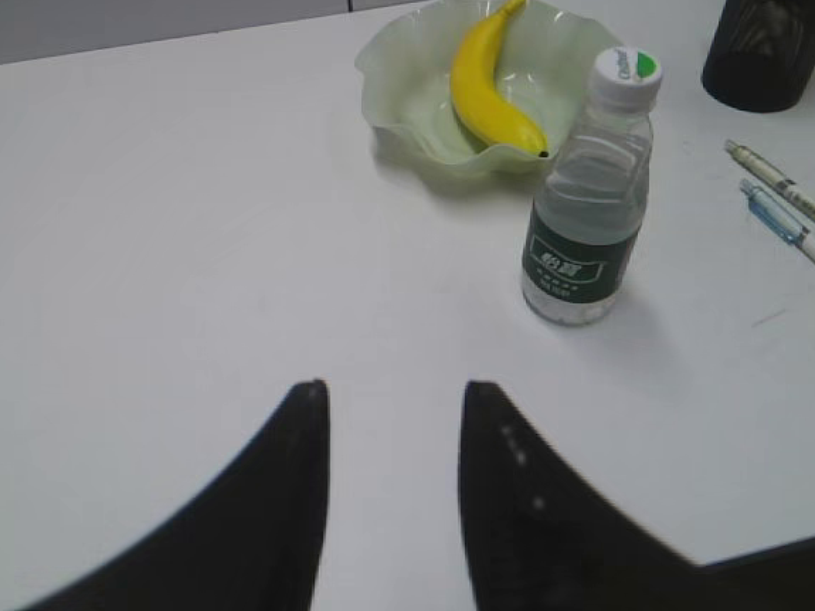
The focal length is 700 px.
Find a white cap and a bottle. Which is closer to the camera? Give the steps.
White cap: pixel (624, 80), depth ≈ 28.9 cm
Bottle: pixel (593, 199), depth ≈ 33.0 cm
Depths: 28.9 < 33.0
Closer to the camera: white cap
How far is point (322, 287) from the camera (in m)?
0.45
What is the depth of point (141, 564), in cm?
6.7
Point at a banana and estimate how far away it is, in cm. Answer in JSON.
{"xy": [495, 121], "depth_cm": 49.4}
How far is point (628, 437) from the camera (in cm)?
36.5
